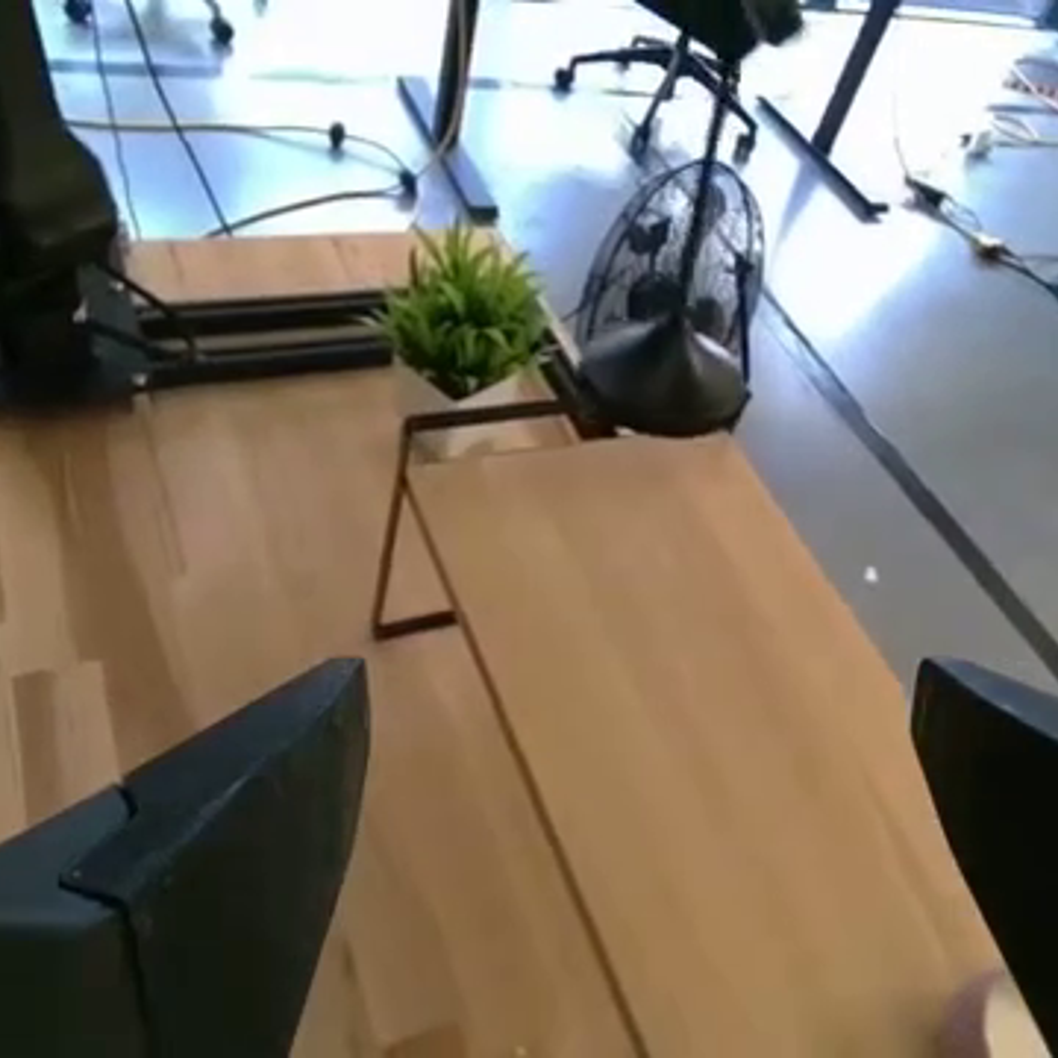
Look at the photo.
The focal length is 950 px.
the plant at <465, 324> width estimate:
0.10 metres
